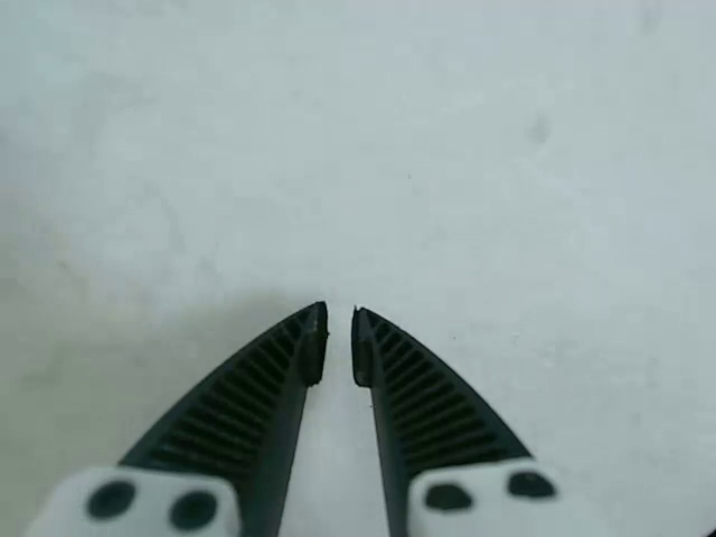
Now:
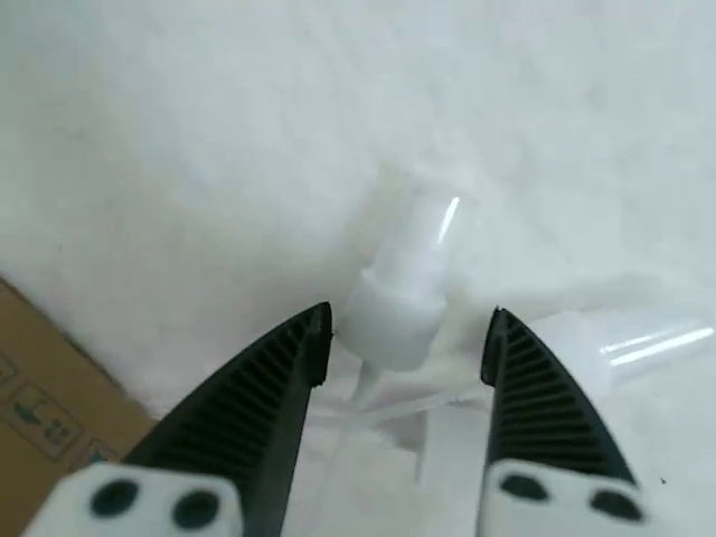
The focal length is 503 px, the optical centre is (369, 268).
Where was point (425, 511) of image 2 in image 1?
out of view
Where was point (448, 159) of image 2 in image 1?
out of view
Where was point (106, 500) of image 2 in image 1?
on the gripper
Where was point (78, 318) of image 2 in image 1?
out of view
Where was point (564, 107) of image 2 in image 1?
out of view
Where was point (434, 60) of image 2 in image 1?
out of view
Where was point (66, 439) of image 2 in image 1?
out of view
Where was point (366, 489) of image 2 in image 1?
out of view
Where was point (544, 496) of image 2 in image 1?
on the gripper
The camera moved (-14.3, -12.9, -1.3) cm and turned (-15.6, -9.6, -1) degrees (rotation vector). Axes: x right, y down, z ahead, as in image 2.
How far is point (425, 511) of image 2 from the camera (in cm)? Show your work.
Same point in image 1: out of view, so can't triangulate
Depth by eye ≈ 17.5 cm
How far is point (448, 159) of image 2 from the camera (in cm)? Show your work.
Same point in image 1: out of view, so can't triangulate
Depth by eye ≈ 13.4 cm
